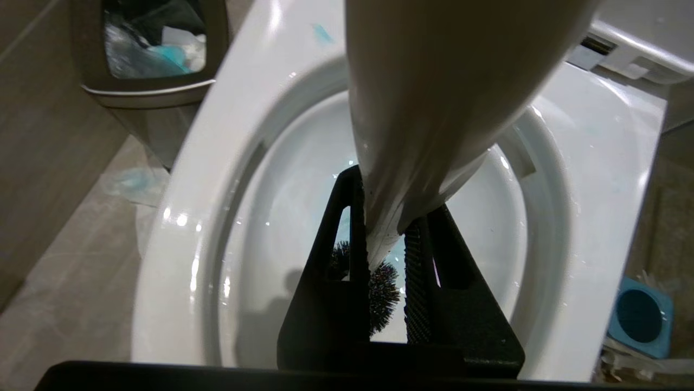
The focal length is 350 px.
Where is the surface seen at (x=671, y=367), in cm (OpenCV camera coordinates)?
(48.6, 25.9, 51.5)

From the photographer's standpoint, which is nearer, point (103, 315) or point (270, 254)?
point (270, 254)

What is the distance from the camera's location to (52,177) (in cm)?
55.2

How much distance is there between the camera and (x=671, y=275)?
2.317ft

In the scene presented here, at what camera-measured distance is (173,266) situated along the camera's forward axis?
0.797ft

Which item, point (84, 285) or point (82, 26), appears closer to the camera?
point (82, 26)

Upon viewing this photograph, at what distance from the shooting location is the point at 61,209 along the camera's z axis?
1.958 feet

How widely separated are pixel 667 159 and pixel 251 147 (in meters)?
0.949

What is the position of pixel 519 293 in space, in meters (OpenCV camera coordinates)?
(0.168, 0.096, 0.339)

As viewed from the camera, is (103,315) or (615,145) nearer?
(615,145)

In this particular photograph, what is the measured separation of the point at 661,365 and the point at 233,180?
2.240ft

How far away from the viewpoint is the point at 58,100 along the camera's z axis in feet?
1.652

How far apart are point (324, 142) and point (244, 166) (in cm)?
12.7

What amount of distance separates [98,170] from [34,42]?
0.259 meters

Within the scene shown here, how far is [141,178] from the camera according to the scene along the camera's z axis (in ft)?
2.154

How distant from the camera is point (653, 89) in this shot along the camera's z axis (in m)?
0.333

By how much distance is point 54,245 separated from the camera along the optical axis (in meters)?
0.611
